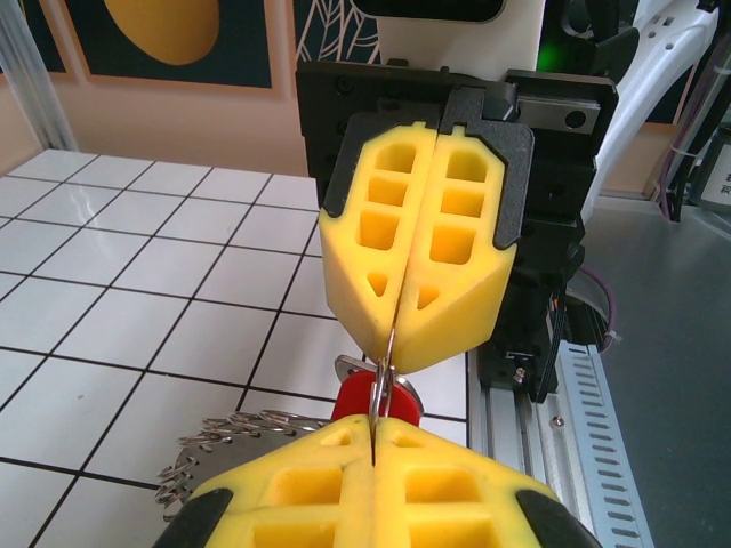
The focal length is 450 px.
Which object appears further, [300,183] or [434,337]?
[300,183]

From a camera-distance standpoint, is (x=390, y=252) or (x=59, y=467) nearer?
(x=390, y=252)

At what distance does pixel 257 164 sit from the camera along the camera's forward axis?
77.8 centimetres

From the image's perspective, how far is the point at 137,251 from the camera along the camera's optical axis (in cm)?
55.6

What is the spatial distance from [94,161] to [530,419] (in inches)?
29.29

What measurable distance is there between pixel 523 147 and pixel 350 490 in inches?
3.87

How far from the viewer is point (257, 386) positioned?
1.353ft

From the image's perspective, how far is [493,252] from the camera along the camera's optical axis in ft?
0.358

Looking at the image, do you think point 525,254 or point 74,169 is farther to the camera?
point 74,169

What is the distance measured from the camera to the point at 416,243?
4.41 inches

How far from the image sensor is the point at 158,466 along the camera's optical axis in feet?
1.158

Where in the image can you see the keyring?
(229, 440)

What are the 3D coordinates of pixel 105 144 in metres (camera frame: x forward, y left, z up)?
(0.805, 0.463, 0.238)

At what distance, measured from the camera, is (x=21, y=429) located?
37.3 cm

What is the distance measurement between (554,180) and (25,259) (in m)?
0.607

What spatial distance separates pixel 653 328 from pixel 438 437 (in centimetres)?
50.2

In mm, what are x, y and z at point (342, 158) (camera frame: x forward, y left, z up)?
(126, 6, 33)

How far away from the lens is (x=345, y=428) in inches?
3.30
